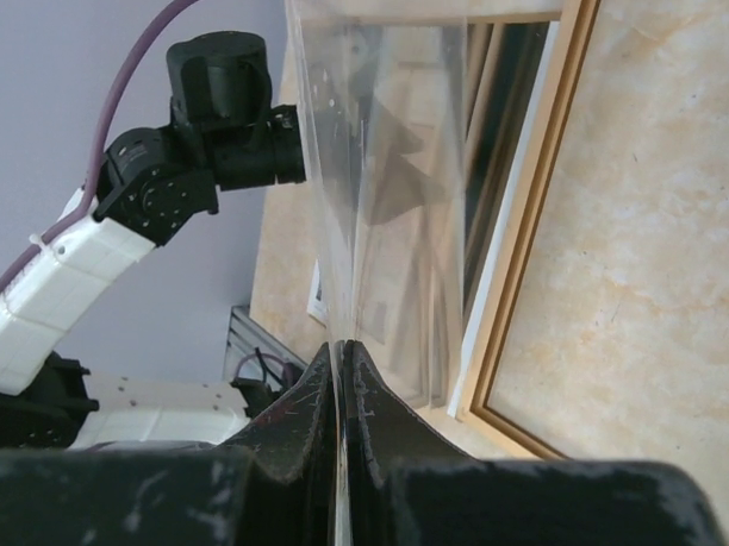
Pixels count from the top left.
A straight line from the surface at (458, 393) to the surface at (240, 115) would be 13.4 inches long.
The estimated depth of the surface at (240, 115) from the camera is 14.9 inches.
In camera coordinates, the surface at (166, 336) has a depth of 35.3 inches.
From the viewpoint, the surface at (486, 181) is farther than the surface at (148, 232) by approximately 4.7 inches.
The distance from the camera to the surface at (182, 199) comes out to 15.4 inches.
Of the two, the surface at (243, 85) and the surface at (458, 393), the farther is the surface at (458, 393).
